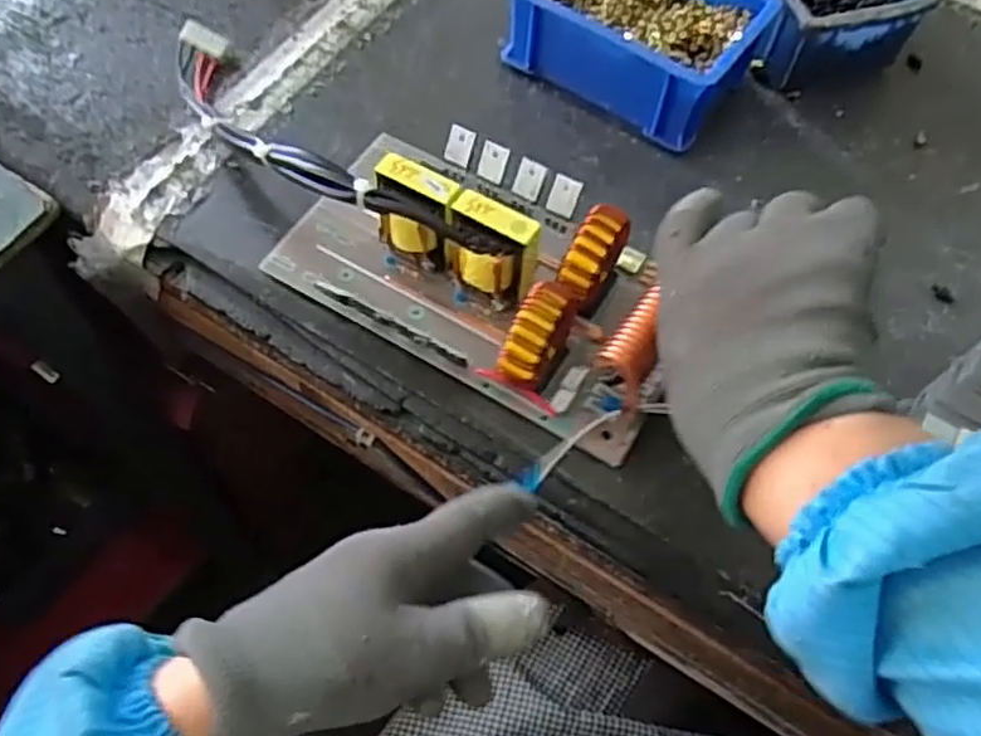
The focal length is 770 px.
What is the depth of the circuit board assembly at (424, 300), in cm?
41.2
